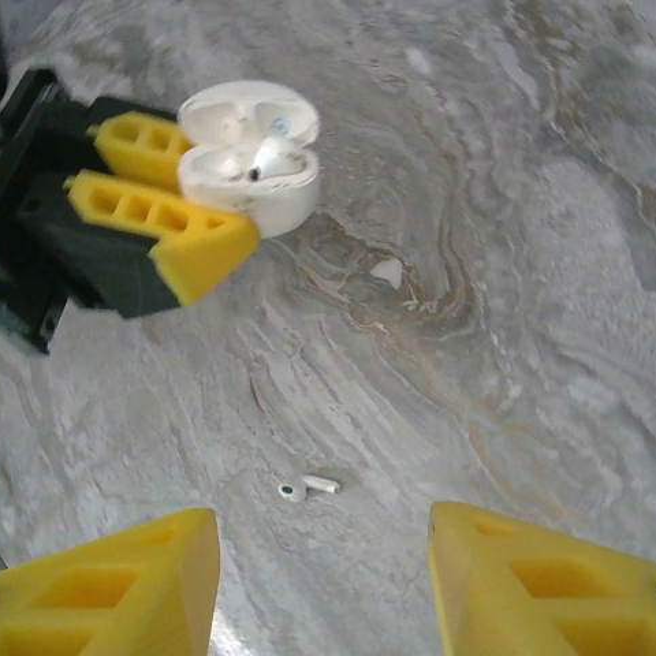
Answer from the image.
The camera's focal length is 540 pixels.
Q1. Does the charging case at (250,164) have to move farther from or closer to the camera to get to the earbud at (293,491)?
A1. farther

Q2. In terms of width, is the charging case at (250,164) larger than 0.033 metres?
A2. yep

Q3. In this photo, would you say the charging case at (250,164) is down or up from the earbud?
A3. up

